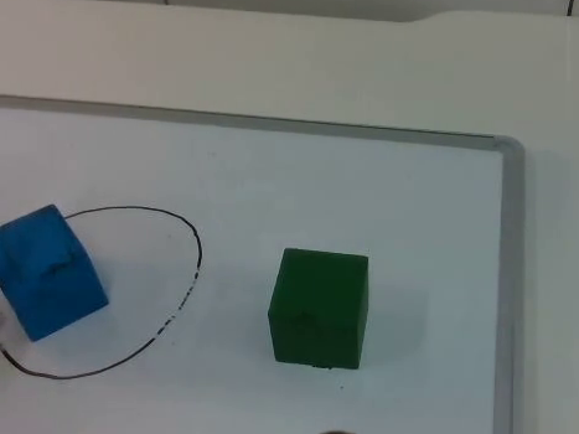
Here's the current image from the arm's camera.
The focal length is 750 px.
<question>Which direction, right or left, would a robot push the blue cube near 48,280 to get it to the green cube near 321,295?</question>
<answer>right</answer>
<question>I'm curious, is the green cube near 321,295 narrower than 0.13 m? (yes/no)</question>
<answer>Yes</answer>
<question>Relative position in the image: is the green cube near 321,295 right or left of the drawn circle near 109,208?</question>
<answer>right</answer>
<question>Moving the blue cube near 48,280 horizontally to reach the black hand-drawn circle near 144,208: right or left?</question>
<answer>right</answer>
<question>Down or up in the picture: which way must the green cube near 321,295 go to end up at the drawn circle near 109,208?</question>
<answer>up</answer>
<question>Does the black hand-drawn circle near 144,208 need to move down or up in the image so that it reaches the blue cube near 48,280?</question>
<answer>down</answer>
